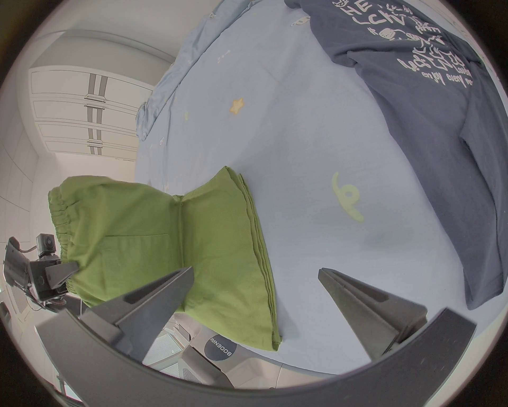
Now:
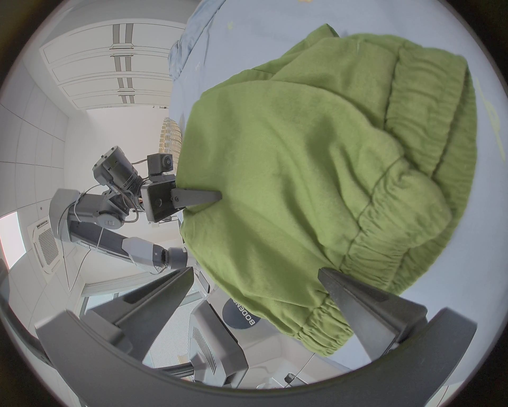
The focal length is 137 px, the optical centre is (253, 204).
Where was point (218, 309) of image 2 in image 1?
[201, 349]
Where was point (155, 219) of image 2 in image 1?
moved
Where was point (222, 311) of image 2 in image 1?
[204, 350]
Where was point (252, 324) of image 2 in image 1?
[229, 355]
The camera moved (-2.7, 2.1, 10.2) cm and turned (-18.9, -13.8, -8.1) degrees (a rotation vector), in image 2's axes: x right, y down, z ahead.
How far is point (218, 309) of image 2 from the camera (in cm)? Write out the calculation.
Match in image 1: (201, 349)
Lens distortion: too large to triangulate
Depth ≈ 23.1 cm
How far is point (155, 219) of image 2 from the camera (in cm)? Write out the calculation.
Match in image 1: it moved, so can't triangulate
Depth ≈ 16.2 cm
